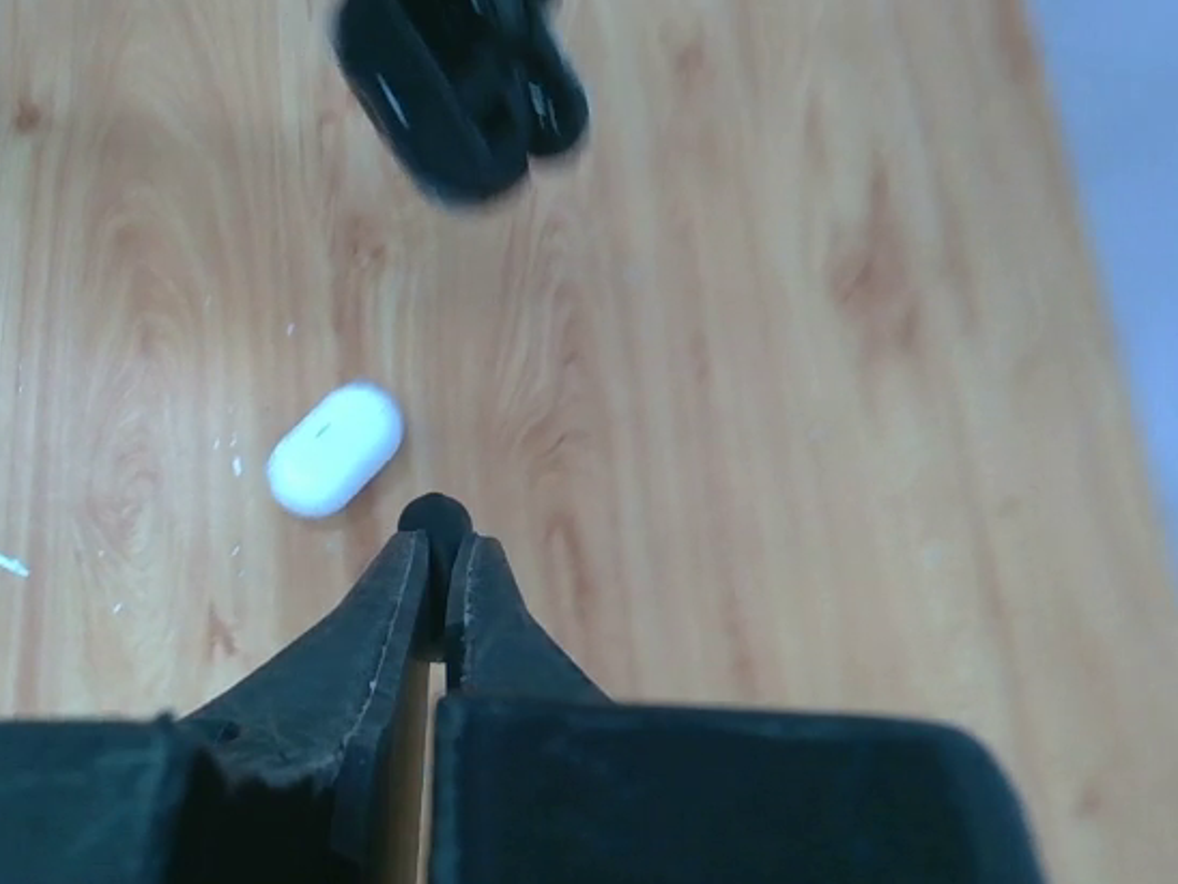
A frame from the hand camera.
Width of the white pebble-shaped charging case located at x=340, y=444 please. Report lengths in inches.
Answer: Best guess: 1.6 in.
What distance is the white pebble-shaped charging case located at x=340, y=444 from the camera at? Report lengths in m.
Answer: 0.401 m.
